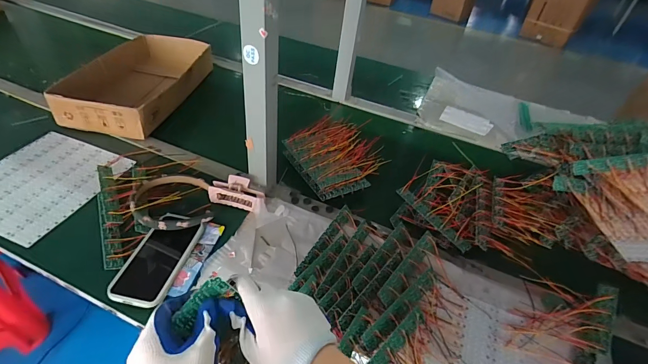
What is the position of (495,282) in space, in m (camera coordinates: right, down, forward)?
(0.293, 0.173, 0.594)

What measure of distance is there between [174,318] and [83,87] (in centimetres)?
73.8

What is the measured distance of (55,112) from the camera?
0.75m

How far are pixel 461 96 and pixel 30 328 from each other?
1533mm

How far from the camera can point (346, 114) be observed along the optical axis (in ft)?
3.13

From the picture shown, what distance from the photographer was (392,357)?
1.569 feet

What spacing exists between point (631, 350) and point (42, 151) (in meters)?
1.13

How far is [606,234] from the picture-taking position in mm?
606

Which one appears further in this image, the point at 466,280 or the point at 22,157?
the point at 22,157

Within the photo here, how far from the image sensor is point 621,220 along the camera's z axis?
0.62 metres

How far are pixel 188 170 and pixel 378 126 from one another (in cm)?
49.4

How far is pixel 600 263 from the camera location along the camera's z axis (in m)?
0.64

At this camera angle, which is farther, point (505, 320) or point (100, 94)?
point (100, 94)

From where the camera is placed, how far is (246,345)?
331mm

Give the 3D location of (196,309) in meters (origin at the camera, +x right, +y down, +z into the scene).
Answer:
(-0.127, 0.128, 0.346)

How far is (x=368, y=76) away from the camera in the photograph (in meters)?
1.10

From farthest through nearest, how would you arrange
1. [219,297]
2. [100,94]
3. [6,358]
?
[6,358] > [100,94] > [219,297]

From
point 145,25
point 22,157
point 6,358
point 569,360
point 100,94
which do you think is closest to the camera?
point 569,360

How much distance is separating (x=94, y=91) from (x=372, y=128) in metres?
0.70

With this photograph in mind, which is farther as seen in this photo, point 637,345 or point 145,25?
point 145,25

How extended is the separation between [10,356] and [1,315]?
15.3 centimetres

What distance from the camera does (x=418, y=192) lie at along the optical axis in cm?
71.1

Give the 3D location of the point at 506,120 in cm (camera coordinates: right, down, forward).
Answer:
(49.8, -16.6, 94.3)
